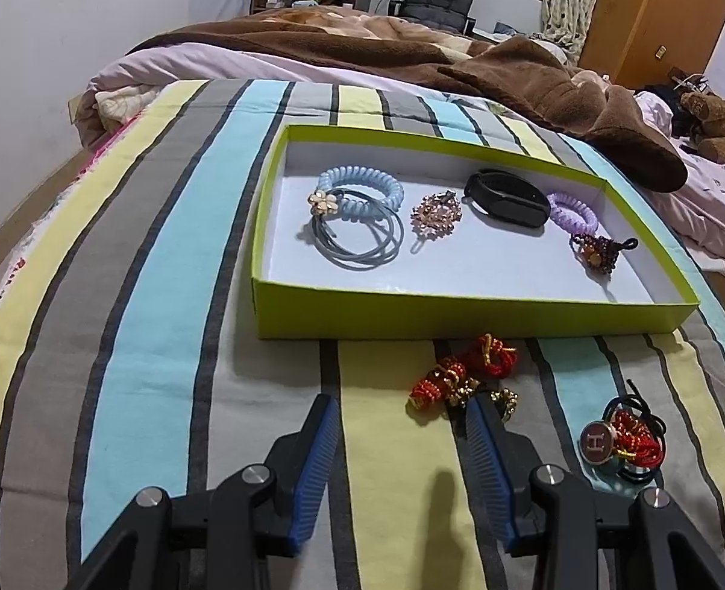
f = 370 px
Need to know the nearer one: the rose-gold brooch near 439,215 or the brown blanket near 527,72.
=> The rose-gold brooch is closer.
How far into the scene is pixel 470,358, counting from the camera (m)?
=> I'd say 0.151 meters.
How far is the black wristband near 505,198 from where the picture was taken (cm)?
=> The depth is 23.0 centimeters.
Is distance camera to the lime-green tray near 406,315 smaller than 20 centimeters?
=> Yes
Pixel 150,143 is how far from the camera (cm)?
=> The camera is 25.8 centimeters from pixel 150,143.
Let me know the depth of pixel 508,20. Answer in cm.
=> About 192.9 centimeters.
